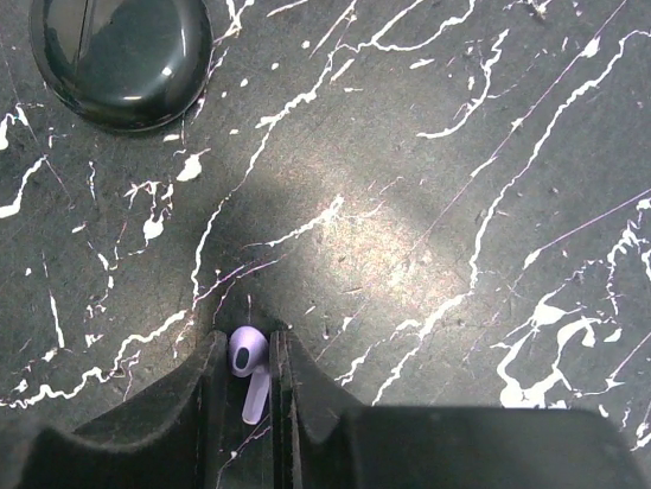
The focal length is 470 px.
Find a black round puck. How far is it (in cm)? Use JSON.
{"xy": [120, 57], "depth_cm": 12.2}
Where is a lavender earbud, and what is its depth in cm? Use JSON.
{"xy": [247, 360], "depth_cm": 14.8}
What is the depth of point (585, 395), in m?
0.16
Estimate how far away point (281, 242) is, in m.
0.15
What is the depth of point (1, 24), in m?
0.14
